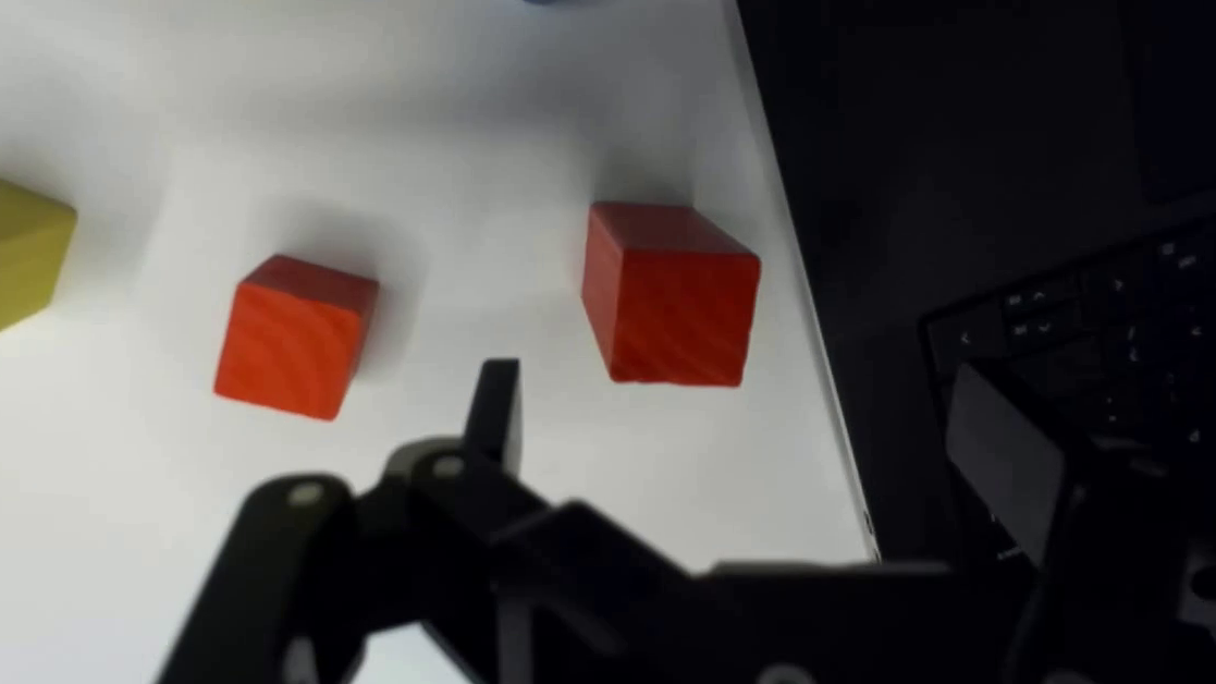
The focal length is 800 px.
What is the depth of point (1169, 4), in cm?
21.2
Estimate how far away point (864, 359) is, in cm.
23.1
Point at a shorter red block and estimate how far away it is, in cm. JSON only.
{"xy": [287, 344], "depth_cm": 18.7}
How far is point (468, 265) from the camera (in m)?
0.218
